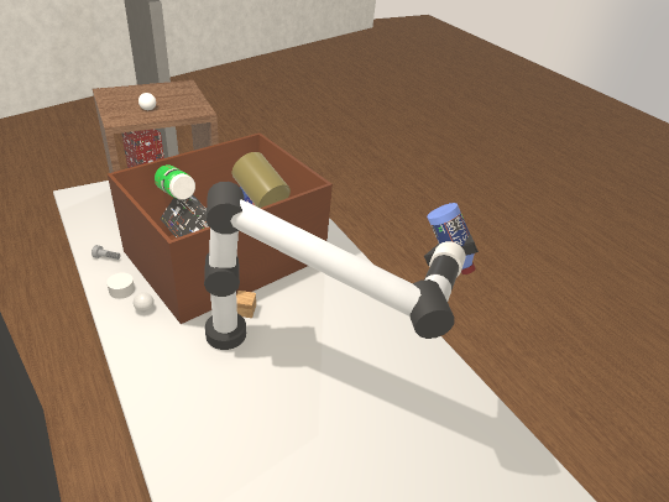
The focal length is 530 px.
What distance separates the bottle located at (451, 230) from the camera, in inches? -> 40.1 inches
Depth estimate for the jar located at (174, 182), please. In inches, please. -> 45.8 inches
What's the z-distance of the cube located at (246, 303) from the camera, in inches? -> 45.0 inches
Is it the point at (221, 173) or the mug located at (260, 179) that's closer to the camera? -> the mug located at (260, 179)
What depth would a depth sensor at the camera report for the point at (241, 341), in inches? -> 43.2 inches
camera to the point at (245, 162) distance pls
In inches, please. -> 46.7 inches
Is the point at (489, 328) set back farther from the camera than the point at (114, 111)? (Y/N) -> Y
